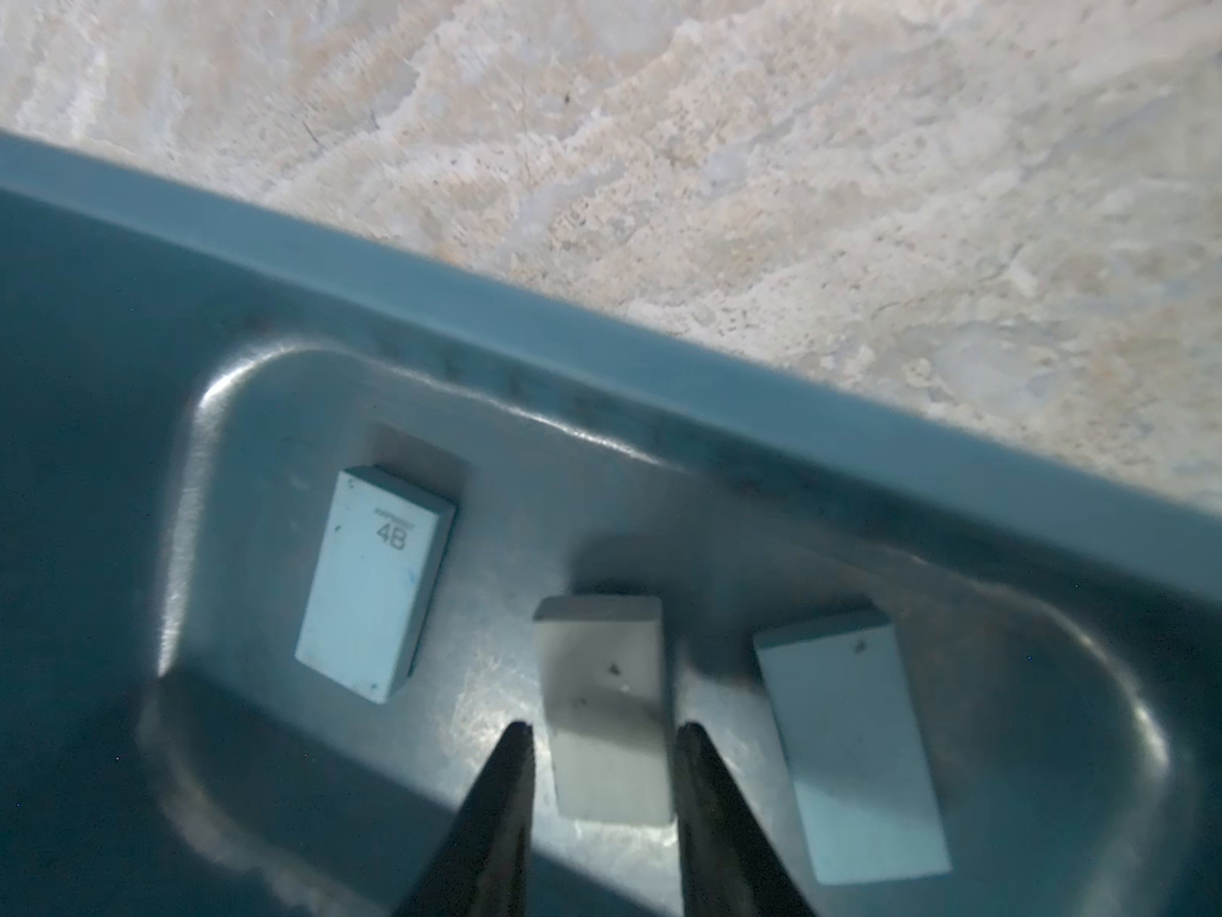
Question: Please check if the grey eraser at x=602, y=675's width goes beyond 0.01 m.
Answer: Yes.

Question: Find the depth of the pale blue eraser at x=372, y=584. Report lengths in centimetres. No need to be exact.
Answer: 11

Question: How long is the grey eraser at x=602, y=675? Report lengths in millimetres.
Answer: 44

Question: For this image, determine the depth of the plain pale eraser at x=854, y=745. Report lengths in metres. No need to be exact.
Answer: 0.09

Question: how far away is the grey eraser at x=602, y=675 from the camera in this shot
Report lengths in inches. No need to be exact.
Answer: 4

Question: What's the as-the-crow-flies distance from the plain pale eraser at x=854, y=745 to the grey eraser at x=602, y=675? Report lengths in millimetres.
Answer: 48

